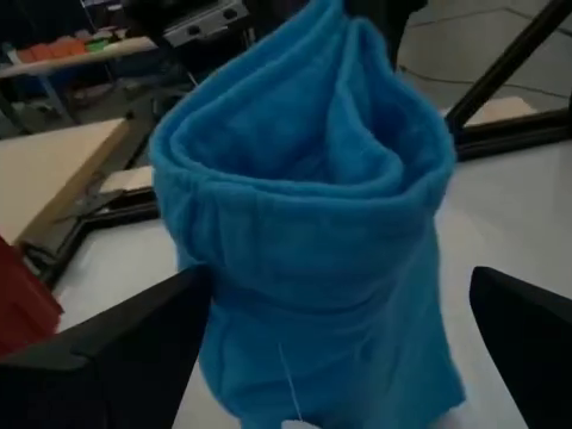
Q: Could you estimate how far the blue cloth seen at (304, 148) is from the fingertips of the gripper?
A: about 4.3 cm
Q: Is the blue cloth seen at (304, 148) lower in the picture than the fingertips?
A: no
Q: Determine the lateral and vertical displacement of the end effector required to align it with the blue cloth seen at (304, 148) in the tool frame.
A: 1.4 cm to the left, 3.6 cm up
